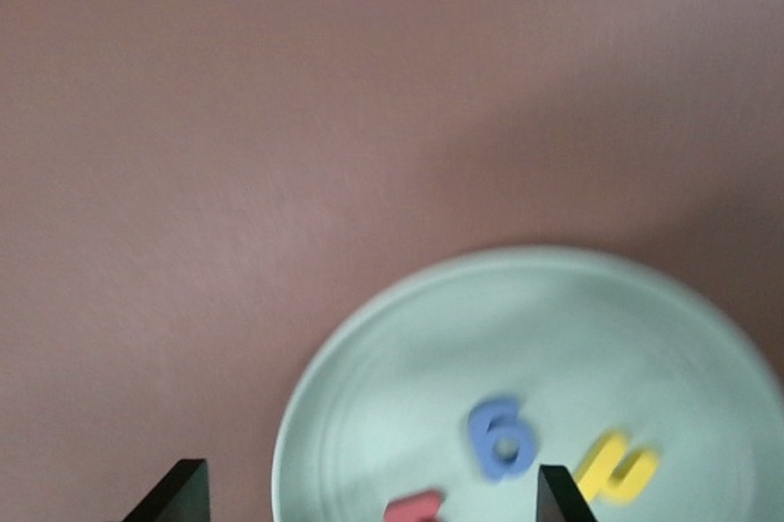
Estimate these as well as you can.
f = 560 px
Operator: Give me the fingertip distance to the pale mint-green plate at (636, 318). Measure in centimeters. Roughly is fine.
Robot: 12 centimeters
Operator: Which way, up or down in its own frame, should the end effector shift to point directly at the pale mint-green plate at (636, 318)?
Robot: up
